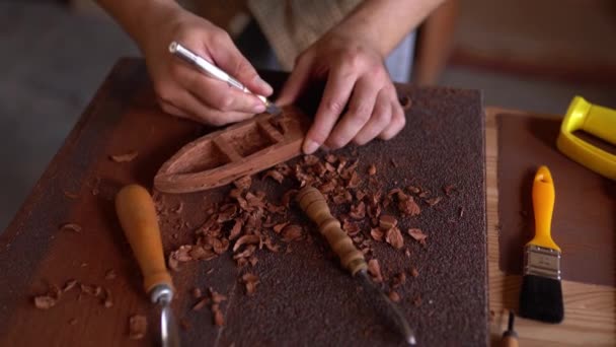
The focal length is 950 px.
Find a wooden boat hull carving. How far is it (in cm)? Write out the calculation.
Pixel: (233, 153)
Edge pixels: (154, 184), (308, 123)
Size in pixels = sqrt((308 - 154)**2 + (184 - 123)**2) = 166 px
True size ~ 18.5 cm
Distance = focal length * true size / size in pixels = 950 * 18.5 / 166 = 105.9 cm
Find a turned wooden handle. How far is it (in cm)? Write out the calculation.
Pixel: (143, 233)
Edge pixels: (128, 186), (158, 284)
Size in pixels = sqrt((158 - 128)**2 + (284 - 186)**2) = 102 px
True size ~ 10.6 cm
Distance = focal length * true size / size in pixels = 950 * 10.6 / 102 = 98.7 cm
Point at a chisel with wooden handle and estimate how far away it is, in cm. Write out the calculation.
Pixel: (348, 253)
Edge pixels: (301, 190), (414, 342)
Size in pixels = sqrt((414 - 301)**2 + (342 - 190)**2) = 189 px
True size ~ 19.5 cm
Distance = focal length * true size / size in pixels = 950 * 19.5 / 189 = 98.0 cm
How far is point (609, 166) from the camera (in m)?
1.072
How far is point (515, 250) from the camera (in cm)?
101.1
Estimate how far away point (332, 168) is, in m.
1.077
